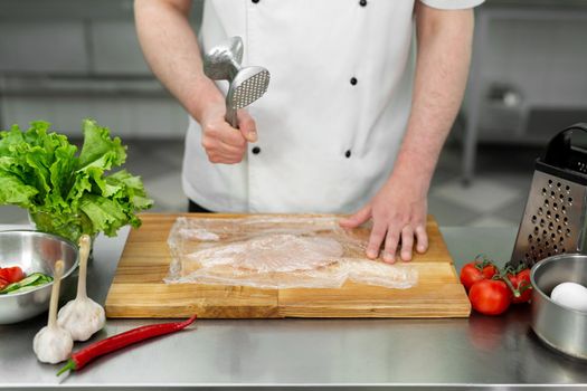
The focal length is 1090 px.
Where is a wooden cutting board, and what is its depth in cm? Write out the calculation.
Location: (274, 304)
Edges: (113, 280), (465, 294)
Apparent span = √((465 - 113)² + (294 - 280)²) = 352 px
Real span ≈ 38.3 cm
Depth = focal length × real span / apparent span = 1090 × 38.3 / 352 = 118.6 cm
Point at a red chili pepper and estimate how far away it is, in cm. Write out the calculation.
Location: (121, 342)
Edges: (57, 372), (196, 315)
Apparent span = √((196 - 57)² + (372 - 315)²) = 150 px
Real span ≈ 15.3 cm
Depth = focal length × real span / apparent span = 1090 × 15.3 / 150 = 111.2 cm
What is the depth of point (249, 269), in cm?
123.7
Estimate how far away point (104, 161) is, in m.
1.220
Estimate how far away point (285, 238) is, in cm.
129.9
